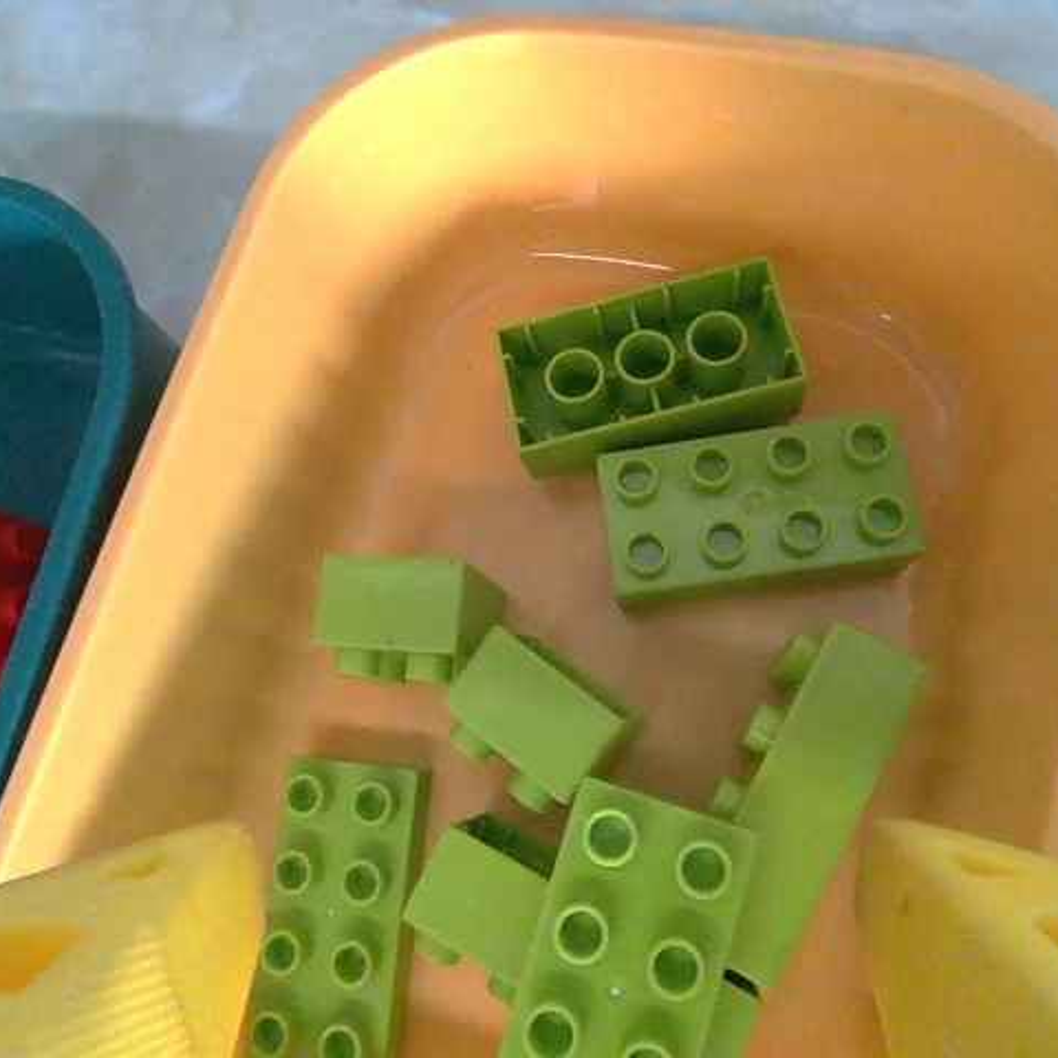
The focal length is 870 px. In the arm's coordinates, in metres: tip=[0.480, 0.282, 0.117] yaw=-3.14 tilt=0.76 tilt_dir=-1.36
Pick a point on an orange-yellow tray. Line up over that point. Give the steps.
Orange-yellow tray: pixel (508, 170)
Where the gripper would land: (624, 839)
Error right in the picture: about -0.023 m
Error up in the picture: about 0.144 m
Picture right, in the arm's axes = (cos(yaw), sin(yaw)) = (cos(-3.14), sin(-3.14)) = (-1.000, -0.002)
Picture up, in the arm's axes = (-sin(yaw), cos(yaw)) = (0.002, -1.000)
Move = error right * picture right + error up * picture up = -0.023 * (-1.000, -0.002) + 0.144 * (0.002, -1.000) = (0.023, -0.144) m
New position = tip + move = (0.480, 0.282) + (0.023, -0.144) = (0.503, 0.138) m
Length of the move = sqrt(0.023^2 + (-0.144)^2) = 0.146 m
Already lined up (within 0.02 m)? 0.146 >= 0.02, so no
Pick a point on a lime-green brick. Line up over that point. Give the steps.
Lime-green brick: pixel (783, 505)
Where the gripper would land: (624, 839)
Error right in the picture: about 0.032 m
Error up in the picture: about 0.065 m
Picture right, in the arm's axes = (cos(yaw), sin(yaw)) = (cos(-3.14), sin(-3.14)) = (-1.000, -0.002)
Picture up, in the arm's axes = (-sin(yaw), cos(yaw)) = (0.002, -1.000)
Move = error right * picture right + error up * picture up = 0.032 * (-1.000, -0.002) + 0.065 * (0.002, -1.000) = (-0.032, -0.065) m
New position = tip + move = (0.480, 0.282) + (-0.032, -0.065) = (0.448, 0.217) m
Length of the move = sqrt((-0.032)^2 + (-0.065)^2) = 0.072 m
Already lined up (within 0.02 m)? 0.072 >= 0.02, so no
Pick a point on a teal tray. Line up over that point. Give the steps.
Teal tray: pixel (9, 364)
Where the gripper would land: (624, 839)
Error right in the picture: about -0.175 m
Error up in the picture: about 0.125 m
Picture right, in the arm's axes = (cos(yaw), sin(yaw)) = (cos(-3.14), sin(-3.14)) = (-1.000, -0.002)
Picture up, in the arm's axes = (-sin(yaw), cos(yaw)) = (0.002, -1.000)
Move = error right * picture right + error up * picture up = -0.175 * (-1.000, -0.002) + 0.125 * (0.002, -1.000) = (0.175, -0.125) m
New position = tip + move = (0.480, 0.282) + (0.175, -0.125) = (0.655, 0.157) m
Length of the move = sqrt(0.175^2 + (-0.125)^2) = 0.215 m
Already lined up (within 0.02 m)? 0.215 >= 0.02, so no
